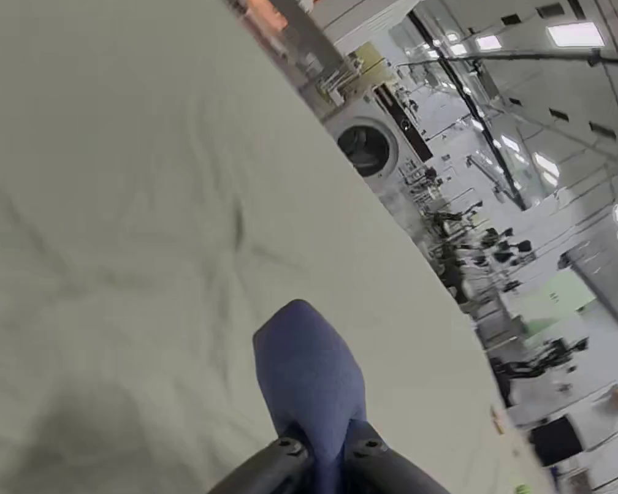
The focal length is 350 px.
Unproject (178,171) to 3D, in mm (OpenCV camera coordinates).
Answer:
(-129, -76, 327)

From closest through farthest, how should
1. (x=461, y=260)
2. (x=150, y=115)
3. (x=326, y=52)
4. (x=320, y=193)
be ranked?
(x=150, y=115) → (x=320, y=193) → (x=326, y=52) → (x=461, y=260)

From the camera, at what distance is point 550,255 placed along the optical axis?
667.7 centimetres

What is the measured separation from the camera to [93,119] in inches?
10.08

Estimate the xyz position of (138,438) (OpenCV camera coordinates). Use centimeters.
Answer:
(-10.0, 10.8, 16.6)

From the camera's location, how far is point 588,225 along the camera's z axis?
6180 millimetres

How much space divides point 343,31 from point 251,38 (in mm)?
6141

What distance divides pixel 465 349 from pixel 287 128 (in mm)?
876

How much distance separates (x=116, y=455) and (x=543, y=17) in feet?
30.18

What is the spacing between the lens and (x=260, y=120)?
597mm

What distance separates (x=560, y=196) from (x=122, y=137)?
8483mm

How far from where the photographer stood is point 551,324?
4552mm

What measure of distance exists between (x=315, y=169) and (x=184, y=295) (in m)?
0.50

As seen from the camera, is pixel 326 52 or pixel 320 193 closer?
pixel 320 193

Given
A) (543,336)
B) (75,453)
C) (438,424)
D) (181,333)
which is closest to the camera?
(75,453)

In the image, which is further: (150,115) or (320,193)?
(320,193)

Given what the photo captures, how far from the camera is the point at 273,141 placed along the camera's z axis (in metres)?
0.59

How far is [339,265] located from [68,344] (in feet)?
1.39

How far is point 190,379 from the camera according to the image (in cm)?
22.0

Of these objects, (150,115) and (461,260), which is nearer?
(150,115)

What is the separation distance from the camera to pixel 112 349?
184 millimetres

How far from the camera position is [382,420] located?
385mm

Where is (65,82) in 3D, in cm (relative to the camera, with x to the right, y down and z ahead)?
(-21.8, -14.9, 24.1)
